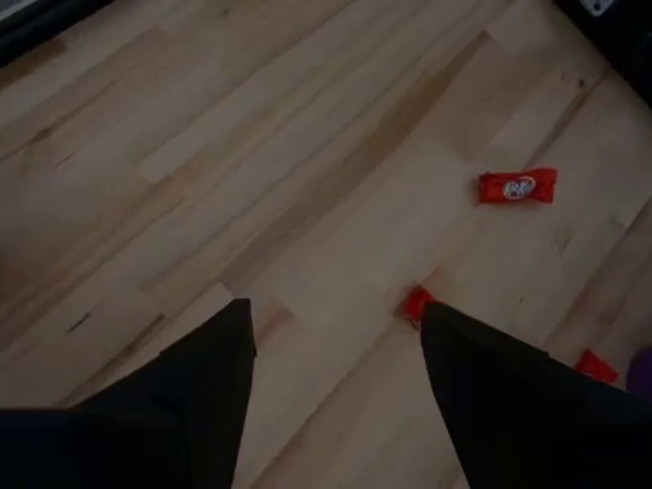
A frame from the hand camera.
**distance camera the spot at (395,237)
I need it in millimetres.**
425

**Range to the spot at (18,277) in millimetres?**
319

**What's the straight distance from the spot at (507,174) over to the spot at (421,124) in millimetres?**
101

